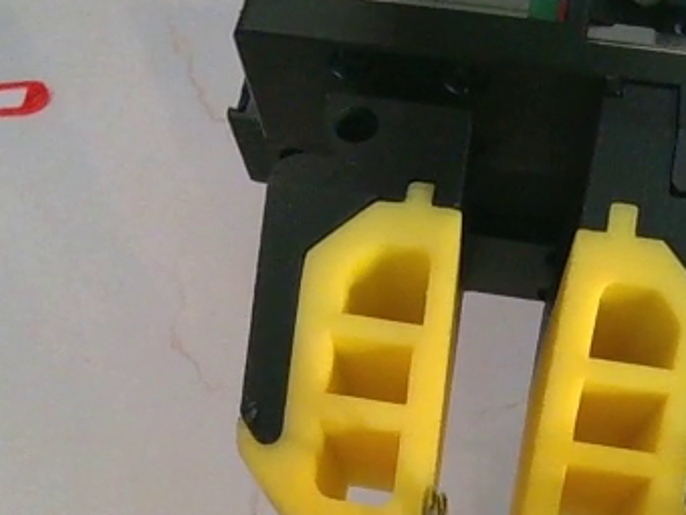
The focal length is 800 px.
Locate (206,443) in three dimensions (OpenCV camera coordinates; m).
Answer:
(-0.046, 0.064, 0.273)

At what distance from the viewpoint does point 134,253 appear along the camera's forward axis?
346mm

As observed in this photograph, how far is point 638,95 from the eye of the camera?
10.5 cm

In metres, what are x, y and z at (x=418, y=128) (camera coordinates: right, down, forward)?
(0.011, -0.018, 0.112)

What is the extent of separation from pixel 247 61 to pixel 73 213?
0.895 feet

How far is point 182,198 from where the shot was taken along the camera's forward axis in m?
0.367

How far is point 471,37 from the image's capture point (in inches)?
4.32

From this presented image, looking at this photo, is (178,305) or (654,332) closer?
(654,332)

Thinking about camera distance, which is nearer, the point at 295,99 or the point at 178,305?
the point at 295,99

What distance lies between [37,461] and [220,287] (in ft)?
0.305

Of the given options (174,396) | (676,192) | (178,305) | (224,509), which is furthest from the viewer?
(178,305)

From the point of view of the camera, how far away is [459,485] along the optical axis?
24.6 centimetres

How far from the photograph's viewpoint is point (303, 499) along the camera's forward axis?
0.333 feet

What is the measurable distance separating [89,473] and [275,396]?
0.192 metres

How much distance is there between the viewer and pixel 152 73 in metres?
0.443

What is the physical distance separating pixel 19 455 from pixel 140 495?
5.0 cm

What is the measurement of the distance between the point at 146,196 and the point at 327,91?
26.6 cm

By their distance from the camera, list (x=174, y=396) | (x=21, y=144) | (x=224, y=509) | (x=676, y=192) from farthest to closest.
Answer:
(x=21, y=144), (x=174, y=396), (x=224, y=509), (x=676, y=192)

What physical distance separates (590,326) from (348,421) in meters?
0.034

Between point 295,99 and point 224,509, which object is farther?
point 224,509

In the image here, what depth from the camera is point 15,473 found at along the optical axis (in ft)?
0.909

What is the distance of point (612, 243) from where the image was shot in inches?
3.93

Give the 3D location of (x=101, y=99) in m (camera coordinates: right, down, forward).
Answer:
(-0.122, -0.080, 0.432)
